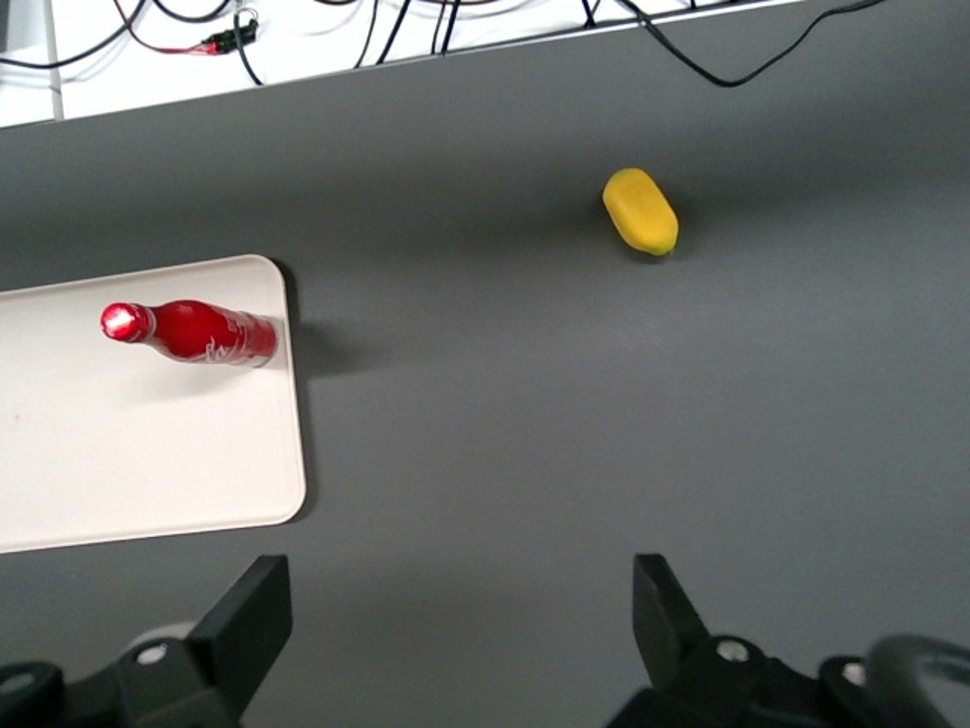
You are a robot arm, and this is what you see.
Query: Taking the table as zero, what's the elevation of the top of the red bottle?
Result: The top of the red bottle is 18.2 centimeters above the table.
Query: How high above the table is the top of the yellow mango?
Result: The top of the yellow mango is 4.7 centimeters above the table.
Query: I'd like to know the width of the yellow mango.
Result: The real width of the yellow mango is roughly 4.8 centimeters.
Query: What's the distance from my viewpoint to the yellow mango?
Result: The depth of the yellow mango is 51.6 centimeters.
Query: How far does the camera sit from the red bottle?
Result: The depth at the red bottle is 45.1 centimeters.
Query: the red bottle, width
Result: The physical width of the red bottle comes out to 4.9 centimeters.
